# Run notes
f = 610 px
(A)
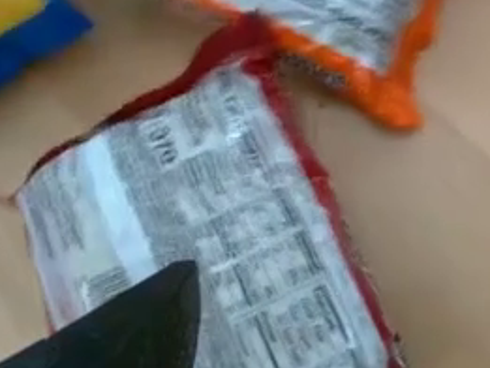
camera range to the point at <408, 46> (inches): 8
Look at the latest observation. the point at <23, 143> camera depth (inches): 10
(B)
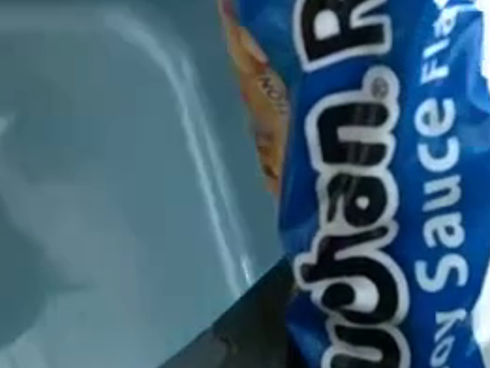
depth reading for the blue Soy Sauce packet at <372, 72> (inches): 2
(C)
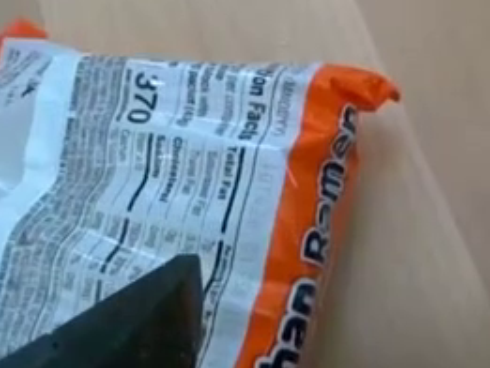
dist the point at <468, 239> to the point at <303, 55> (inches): 3
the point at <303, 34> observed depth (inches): 7
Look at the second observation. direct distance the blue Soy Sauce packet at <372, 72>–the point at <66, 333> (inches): 7
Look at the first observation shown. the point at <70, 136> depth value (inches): 9
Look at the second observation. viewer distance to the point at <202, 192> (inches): 10
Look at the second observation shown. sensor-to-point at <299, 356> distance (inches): 3
